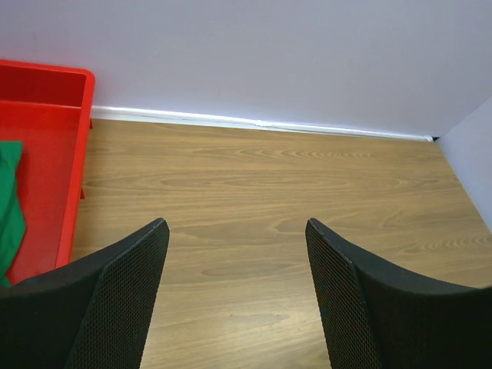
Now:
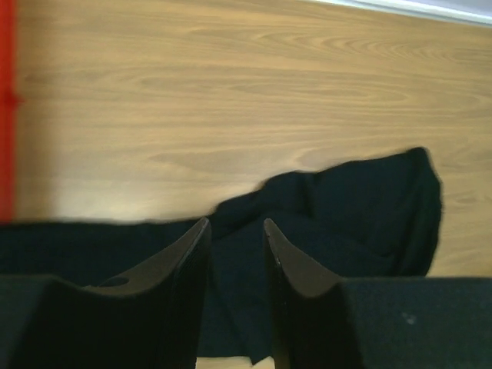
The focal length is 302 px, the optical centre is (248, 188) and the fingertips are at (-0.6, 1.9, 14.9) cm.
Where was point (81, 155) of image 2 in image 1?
[121, 230]
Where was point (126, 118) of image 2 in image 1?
[152, 205]
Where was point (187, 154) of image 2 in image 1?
[196, 226]
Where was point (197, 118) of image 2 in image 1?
[201, 202]
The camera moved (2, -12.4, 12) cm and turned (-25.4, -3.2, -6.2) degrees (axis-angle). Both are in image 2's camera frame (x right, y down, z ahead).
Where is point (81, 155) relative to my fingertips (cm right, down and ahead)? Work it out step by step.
In image 1: (121, 230)
Lens distortion: small
With the camera's turn undone = (121, 230) rotated by (25.4, 3.2, 6.2) degrees = (139, 80)
Parallax in y = 80 − 155 = -75 px
Pixels from centre = 80 − 188 = -108 px
Depth = (focal length × move down − pixels from centre × move ahead) ÷ parallax = (302 × (-12.4) − (-108) × 12) ÷ (-75) = (-3744.8 − (-1296)) ÷ (-75) = -2448.8 ÷ (-75) = 32.7 cm
Right of the camera = (x − centre x) × depth ÷ focal length = (81 − 248) × 32.7 ÷ 302 = -18.1 cm
Down from the camera = (y − centre y) × depth ÷ focal length = (155 − 188) × 32.7 ÷ 302 = -3.6 cm
From the fingertips = (right, down, depth) − fingertips = (-18.1, -3.6, 32.7) − (-0.6, 1.9, 14.9) = (-17.5, -5.5, 17.8) cm
Would closing now pinch that exact spot? no
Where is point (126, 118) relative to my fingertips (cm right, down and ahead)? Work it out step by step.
In image 1: (152, 205)
Lens distortion: small
With the camera's turn undone = (152, 205) rotated by (25.4, 3.2, 6.2) degrees = (169, 55)
Parallax in y = 55 − 118 = -63 px
Pixels from centre = 55 − 188 = -133 px
Depth = (focal length × move down − pixels from centre × move ahead) ÷ parallax = (302 × (-12.4) − (-133) × 12) ÷ (-63) = (-3744.8 − (-1596)) ÷ (-63) = -2148.8 ÷ (-63) = 34.1 cm
Right of the camera = (x − centre x) × depth ÷ focal length = (126 − 248) × 34.1 ÷ 302 = -13.8 cm
Down from the camera = (y − centre y) × depth ÷ focal length = (118 − 188) × 34.1 ÷ 302 = -7.9 cm
From the fingertips = (right, down, depth) − fingertips = (-13.8, -7.9, 34.1) − (-0.6, 1.9, 14.9) = (-13.2, -9.8, 19.2) cm
Would closing now pinch that exact spot? no
